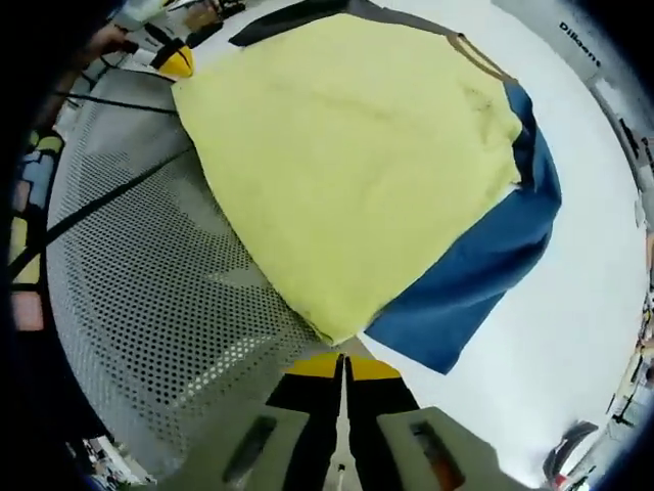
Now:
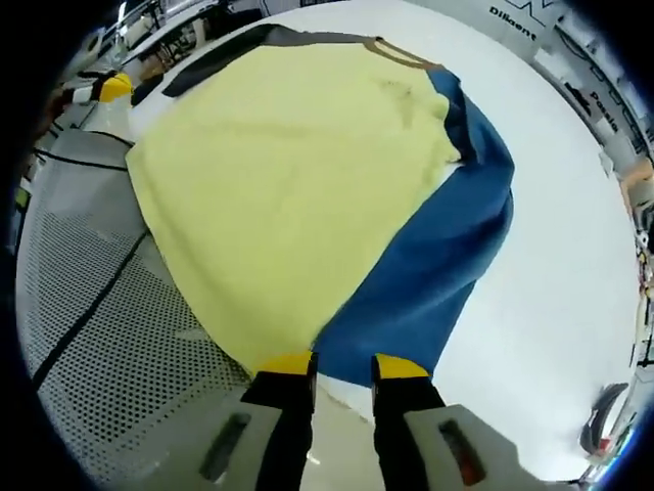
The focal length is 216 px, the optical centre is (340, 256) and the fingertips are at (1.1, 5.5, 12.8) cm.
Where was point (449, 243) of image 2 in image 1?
[493, 256]
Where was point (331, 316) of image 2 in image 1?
[393, 297]
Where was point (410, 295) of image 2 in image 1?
[452, 293]
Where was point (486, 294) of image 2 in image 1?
[508, 306]
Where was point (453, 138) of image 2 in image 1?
[518, 161]
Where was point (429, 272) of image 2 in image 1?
[471, 276]
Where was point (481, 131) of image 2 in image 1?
[543, 163]
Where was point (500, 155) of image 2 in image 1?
[552, 189]
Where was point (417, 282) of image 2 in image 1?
[460, 284]
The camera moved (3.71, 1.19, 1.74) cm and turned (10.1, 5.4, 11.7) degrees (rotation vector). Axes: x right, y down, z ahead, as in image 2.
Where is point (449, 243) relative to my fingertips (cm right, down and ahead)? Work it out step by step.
Same point in image 1: (493, 256)
Lens distortion: too large to triangulate
Depth ≈ 14.2 cm
Right of the camera ≈ 7.8 cm
Down from the camera ≈ -0.9 cm
From the fingertips = (right, down, depth) - fingertips = (7.8, -0.9, 14.2) - (1.1, 5.5, 12.8) = (6.7, -6.4, 1.4) cm
Would the fingertips close on that exact spot? no
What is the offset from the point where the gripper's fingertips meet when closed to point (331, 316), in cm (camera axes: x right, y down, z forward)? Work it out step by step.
Same point in image 1: (393, 297)
Lens distortion: small
With the camera's turn undone = (393, 297) rotated by (-10.1, -5.4, -11.7) degrees = (385, 327)
Parallax in x = 385 - 331 = 54 px
Pixels from centre = 385 - 340 = 45 px
Depth = (focal length · move right - pixels from centre · move ahead) / parallax = (216 · 3.71 - 45 · 1.74) / 54 = (801.36 - 78.3) / 54 = 723.06 / 54 = 13.4 cm
Right of the camera = (x - centre x) · depth / focal length = (331 - 340) · 13.4 / 216 = -0.6 cm
Down from the camera = (y - centre y) · depth / focal length = (316 - 256) · 13.4 / 216 = 3.7 cm
From the fingertips = (right, down, depth) - fingertips = (-0.6, 3.7, 13.4) - (1.1, 5.5, 12.8) = (-1.7, -1.8, 0.6) cm
Would the fingertips close on that exact spot? maybe
